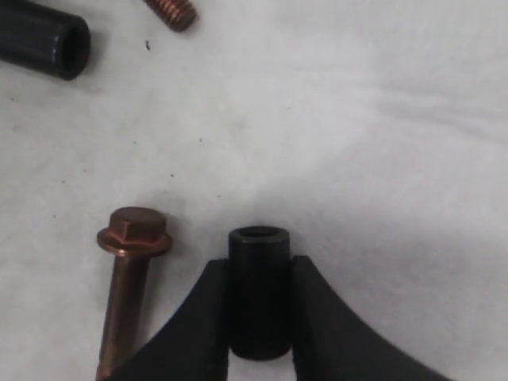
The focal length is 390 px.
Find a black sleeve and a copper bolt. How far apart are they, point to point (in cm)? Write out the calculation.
Black sleeve: pixel (259, 242), depth ≈ 9.8 cm
Copper bolt: pixel (128, 278), depth ≈ 10.4 cm
Offset across the image ≈ 3.6 cm
Depth offset = 10.4 − 9.8 = 0.6 cm
Total distance = √(offset across the image² + depth offset²) = √(3.6² + 0.6²) = 3.6 cm
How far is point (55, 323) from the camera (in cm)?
11.6
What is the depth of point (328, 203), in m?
0.11
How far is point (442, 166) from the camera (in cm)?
10.9
